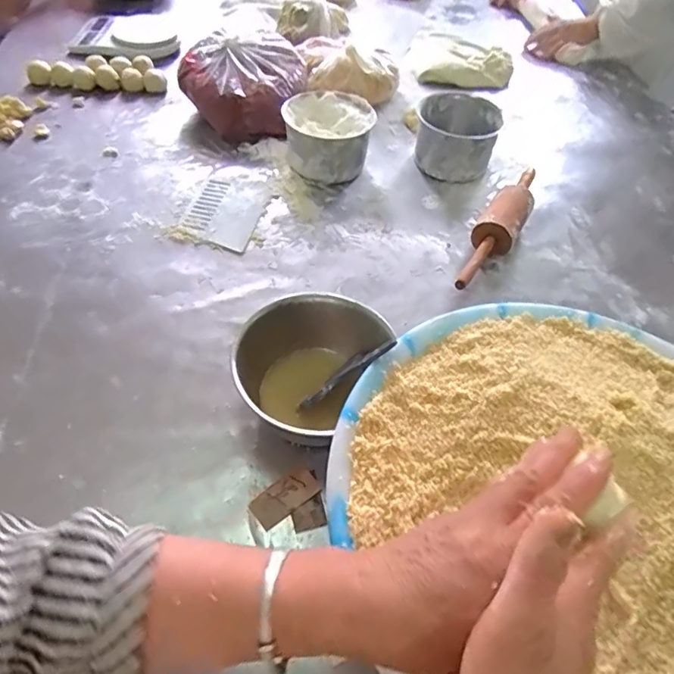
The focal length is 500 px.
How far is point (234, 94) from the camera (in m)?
0.84
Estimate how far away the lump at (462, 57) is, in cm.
108.9
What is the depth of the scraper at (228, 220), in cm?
77.1
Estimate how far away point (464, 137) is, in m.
0.82
